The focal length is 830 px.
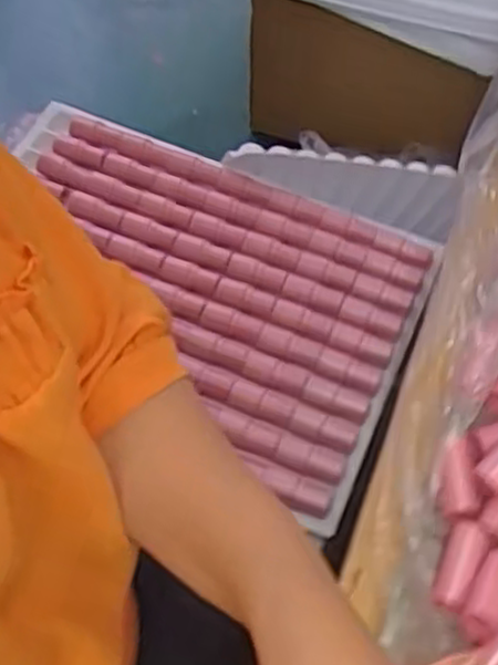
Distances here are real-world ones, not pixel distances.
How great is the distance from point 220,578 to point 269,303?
420 mm

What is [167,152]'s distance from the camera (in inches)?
33.61

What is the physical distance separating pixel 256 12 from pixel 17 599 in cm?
111.9

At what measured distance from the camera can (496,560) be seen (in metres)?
0.467

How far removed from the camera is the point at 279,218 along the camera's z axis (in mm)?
811

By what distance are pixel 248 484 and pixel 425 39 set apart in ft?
3.161

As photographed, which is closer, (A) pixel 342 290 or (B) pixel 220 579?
(B) pixel 220 579

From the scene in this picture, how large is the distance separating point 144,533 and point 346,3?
968 millimetres

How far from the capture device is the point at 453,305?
50.8cm

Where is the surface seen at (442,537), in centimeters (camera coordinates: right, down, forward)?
(11.4, 12.0, 49.0)

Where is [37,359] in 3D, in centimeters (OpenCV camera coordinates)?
(-7.5, 0.9, 30.0)

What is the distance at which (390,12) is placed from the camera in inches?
45.86

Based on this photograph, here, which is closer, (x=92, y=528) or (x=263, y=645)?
(x=263, y=645)

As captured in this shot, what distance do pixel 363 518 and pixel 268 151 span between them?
0.460 meters

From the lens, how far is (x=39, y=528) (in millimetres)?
363

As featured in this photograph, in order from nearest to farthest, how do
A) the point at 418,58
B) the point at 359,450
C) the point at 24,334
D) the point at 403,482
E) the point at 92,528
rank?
the point at 24,334, the point at 92,528, the point at 403,482, the point at 359,450, the point at 418,58

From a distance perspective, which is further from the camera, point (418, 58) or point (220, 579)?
point (418, 58)

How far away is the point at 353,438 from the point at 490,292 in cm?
23.0

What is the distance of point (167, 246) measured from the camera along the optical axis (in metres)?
0.796

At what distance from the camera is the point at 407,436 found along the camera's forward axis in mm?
478

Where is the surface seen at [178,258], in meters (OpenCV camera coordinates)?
(-0.066, -0.071, 0.785)

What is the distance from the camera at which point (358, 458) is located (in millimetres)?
715

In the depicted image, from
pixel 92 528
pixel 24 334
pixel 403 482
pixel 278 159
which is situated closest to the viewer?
pixel 24 334
